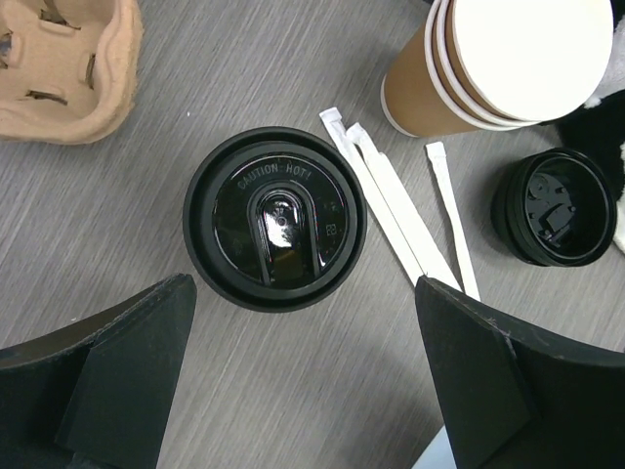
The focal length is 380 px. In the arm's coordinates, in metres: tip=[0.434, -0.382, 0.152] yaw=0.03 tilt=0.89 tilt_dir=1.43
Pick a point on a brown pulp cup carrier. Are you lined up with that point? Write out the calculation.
Brown pulp cup carrier: at (68, 51)
Going straight down, the gripper lands at: (294, 276)
Error right in the image ≈ -0.123 m
Error up in the image ≈ 0.128 m
Image right, in the arm's axes = (cos(yaw), sin(yaw)) = (cos(0.03), sin(0.03)) = (1.000, 0.030)
Image up, in the arm's axes = (-sin(yaw), cos(yaw)) = (-0.030, 1.000)
Move = error right × image right + error up × image up = -0.123 × (1.000, 0.030) + 0.128 × (-0.030, 1.000) = (-0.127, 0.124) m
New position = tip + move = (0.434, -0.382) + (-0.127, 0.124) = (0.307, -0.258) m
Length of the move = √((-0.127)² + 0.124²) = 0.177 m
Lined up (within 0.02 m)? 0.177 ≥ 0.02, so no
